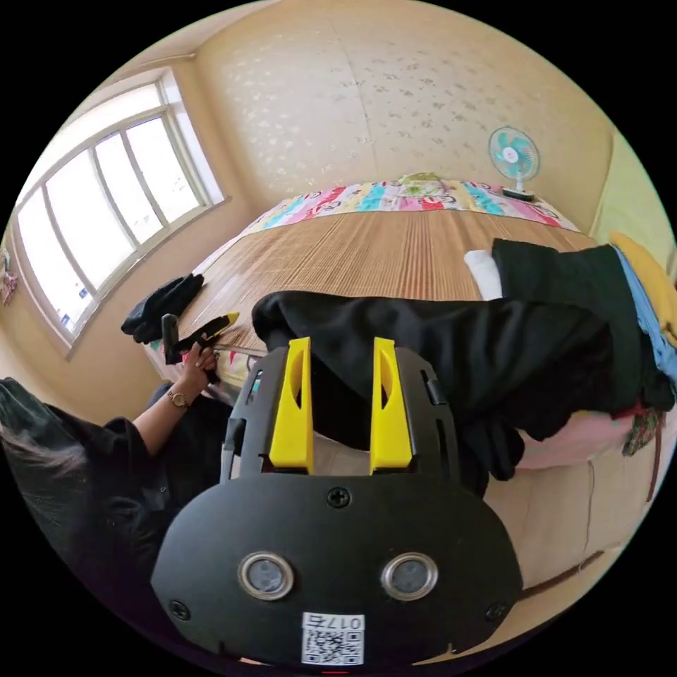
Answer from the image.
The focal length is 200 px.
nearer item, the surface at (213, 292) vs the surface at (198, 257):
the surface at (213, 292)
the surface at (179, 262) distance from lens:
117.5 cm
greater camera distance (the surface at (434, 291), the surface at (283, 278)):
the surface at (283, 278)
